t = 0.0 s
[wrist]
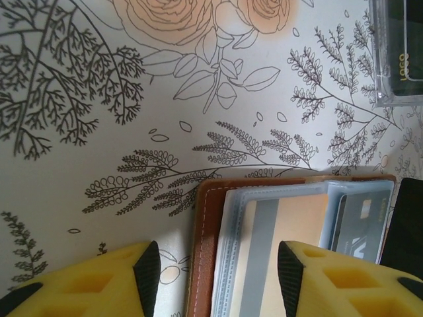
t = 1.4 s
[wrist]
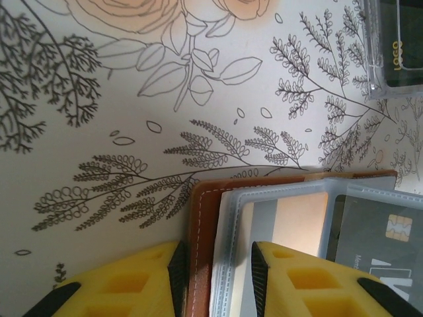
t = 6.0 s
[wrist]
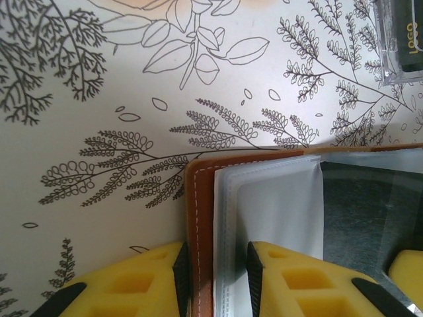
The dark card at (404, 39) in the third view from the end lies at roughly 140 millimeters from the camera.
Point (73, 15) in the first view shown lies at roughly 69 millimeters from the camera.
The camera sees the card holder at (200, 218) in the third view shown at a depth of 84 millimeters.
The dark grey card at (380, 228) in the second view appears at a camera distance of 118 millimeters.
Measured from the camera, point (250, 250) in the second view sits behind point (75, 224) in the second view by 24 millimeters.
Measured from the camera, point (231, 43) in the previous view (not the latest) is 91 millimeters away.
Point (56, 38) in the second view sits 63 millimeters from the camera.
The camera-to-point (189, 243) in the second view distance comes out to 92 millimeters.
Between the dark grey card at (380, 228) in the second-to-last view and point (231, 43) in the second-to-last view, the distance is 106 millimeters.
